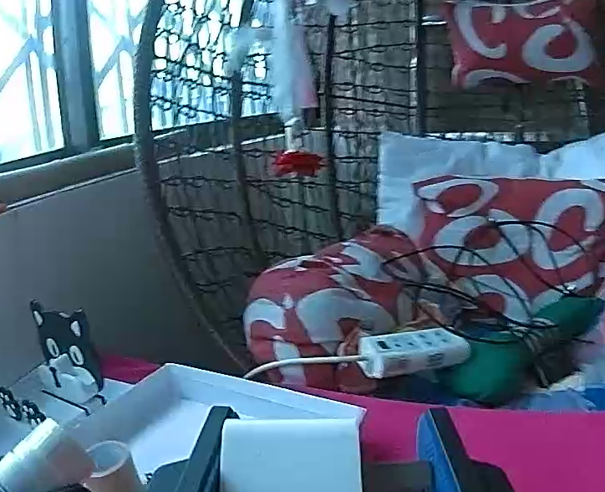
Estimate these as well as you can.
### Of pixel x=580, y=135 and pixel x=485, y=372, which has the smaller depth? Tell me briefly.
pixel x=485, y=372

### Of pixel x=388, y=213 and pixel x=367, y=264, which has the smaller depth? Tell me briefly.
pixel x=367, y=264

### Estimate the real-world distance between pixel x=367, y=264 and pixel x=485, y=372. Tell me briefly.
25.1 centimeters or so.

